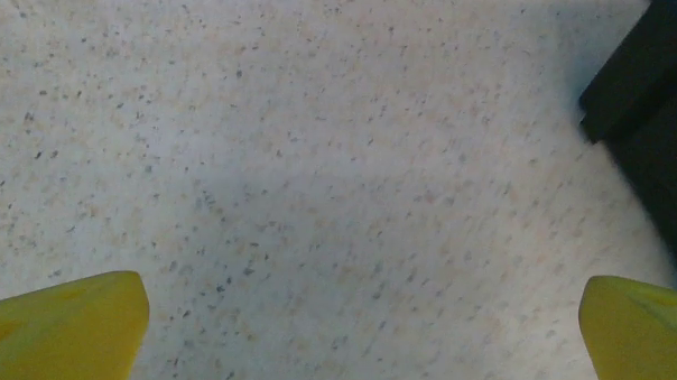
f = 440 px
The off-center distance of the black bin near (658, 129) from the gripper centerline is 5.1 inches right.
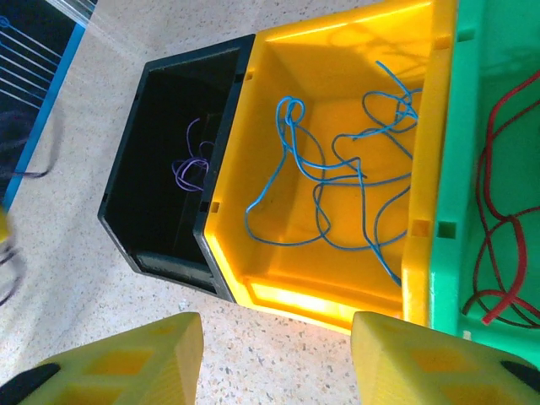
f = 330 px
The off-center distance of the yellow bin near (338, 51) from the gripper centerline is 1.6 inches right.
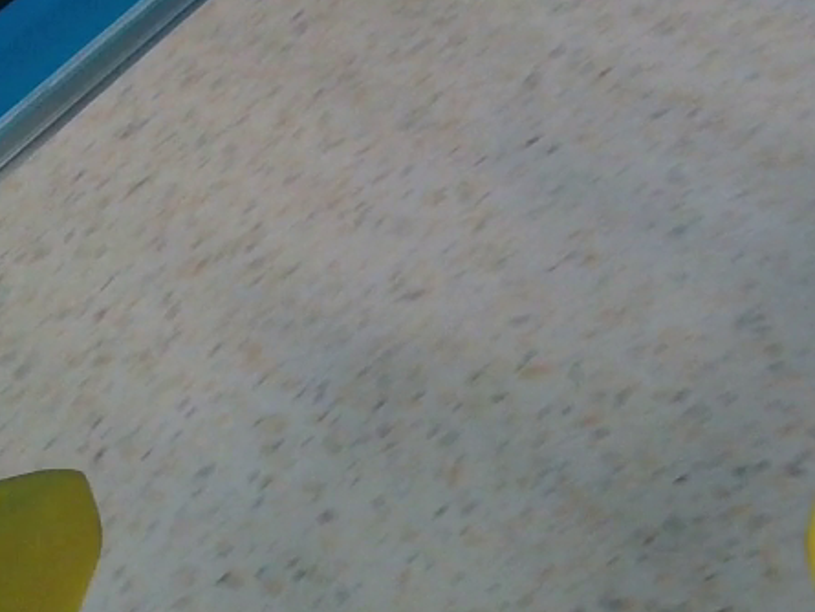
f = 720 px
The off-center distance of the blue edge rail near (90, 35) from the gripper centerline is 5.3 inches left.
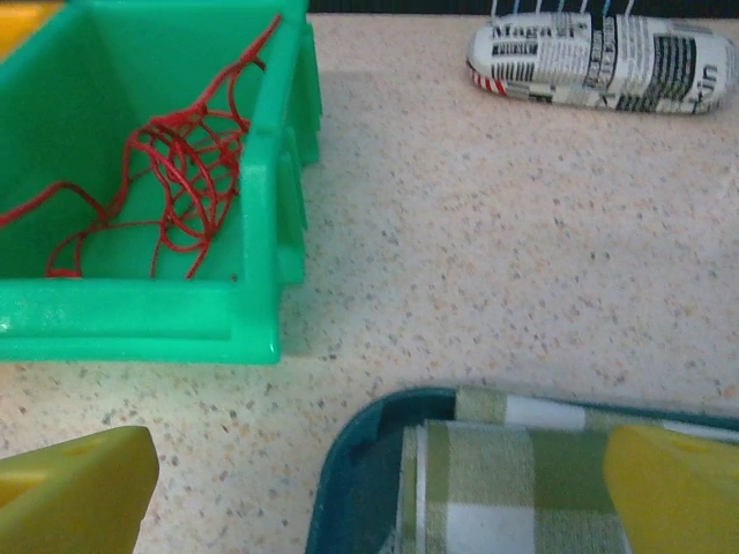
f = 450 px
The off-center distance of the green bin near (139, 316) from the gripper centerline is 3.1 inches left.
